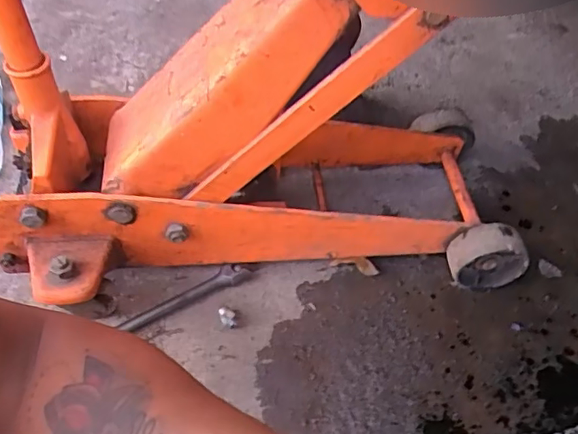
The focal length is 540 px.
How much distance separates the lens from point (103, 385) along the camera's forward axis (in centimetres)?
27.2

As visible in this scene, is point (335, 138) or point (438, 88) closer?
point (335, 138)

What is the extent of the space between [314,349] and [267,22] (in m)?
0.375

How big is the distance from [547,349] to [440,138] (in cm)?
32.7

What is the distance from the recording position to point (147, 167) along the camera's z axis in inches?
23.02

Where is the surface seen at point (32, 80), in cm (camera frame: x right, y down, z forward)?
(-26.1, -13.8, 54.6)

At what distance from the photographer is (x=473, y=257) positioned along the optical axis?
0.674 metres

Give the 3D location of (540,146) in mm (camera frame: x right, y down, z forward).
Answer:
(420, -116, 930)

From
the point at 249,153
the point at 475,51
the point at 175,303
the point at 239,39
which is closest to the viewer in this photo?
the point at 239,39

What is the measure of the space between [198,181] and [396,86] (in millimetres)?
534

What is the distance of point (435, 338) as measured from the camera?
26.87 inches

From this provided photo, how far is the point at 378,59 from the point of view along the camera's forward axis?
50.5 cm

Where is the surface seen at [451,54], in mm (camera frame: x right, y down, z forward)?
(321, -319, 1106)

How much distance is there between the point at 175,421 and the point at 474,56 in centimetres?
103.7

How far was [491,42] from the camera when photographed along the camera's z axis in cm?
112.8

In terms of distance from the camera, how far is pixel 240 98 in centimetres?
52.7

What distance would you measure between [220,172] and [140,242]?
0.135m

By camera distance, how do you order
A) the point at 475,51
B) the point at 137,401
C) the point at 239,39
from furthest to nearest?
1. the point at 475,51
2. the point at 239,39
3. the point at 137,401

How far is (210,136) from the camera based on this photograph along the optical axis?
55.8 centimetres

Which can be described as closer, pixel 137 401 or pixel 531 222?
pixel 137 401

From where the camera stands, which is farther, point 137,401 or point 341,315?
point 341,315

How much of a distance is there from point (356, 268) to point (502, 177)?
1.061 feet

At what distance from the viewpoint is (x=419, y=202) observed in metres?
0.819
